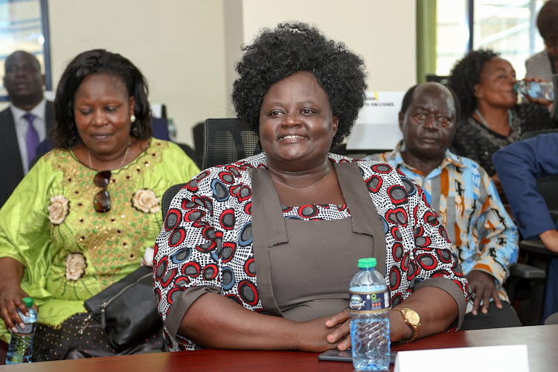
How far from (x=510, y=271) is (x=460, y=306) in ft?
5.15

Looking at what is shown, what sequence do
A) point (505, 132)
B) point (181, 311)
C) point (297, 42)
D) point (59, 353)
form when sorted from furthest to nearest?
1. point (505, 132)
2. point (59, 353)
3. point (297, 42)
4. point (181, 311)

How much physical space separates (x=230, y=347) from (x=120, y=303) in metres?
1.29

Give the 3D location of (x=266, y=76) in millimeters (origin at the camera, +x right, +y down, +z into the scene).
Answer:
(-36, -319, 3764)

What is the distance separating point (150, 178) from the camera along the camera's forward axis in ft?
16.6

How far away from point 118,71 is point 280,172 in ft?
5.37

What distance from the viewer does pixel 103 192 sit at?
193 inches

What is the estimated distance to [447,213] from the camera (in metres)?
5.24

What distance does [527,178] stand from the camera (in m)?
5.17

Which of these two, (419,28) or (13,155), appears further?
(419,28)

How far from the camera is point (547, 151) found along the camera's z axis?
5.25 m

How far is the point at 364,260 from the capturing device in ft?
8.54

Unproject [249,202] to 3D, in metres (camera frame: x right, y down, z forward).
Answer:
(-0.08, 0.04, 3.47)

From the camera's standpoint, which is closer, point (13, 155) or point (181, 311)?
point (181, 311)

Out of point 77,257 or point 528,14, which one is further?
point 528,14

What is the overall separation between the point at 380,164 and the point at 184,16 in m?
9.34

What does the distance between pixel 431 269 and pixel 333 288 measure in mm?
338

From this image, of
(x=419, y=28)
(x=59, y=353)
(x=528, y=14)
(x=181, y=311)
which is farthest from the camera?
(x=528, y=14)

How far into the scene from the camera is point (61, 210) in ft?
15.9

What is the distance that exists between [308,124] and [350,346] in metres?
1.04

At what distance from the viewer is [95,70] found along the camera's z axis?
5.13 metres

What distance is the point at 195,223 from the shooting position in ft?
11.1

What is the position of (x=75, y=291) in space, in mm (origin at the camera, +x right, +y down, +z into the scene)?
(-753, 389, 4791)
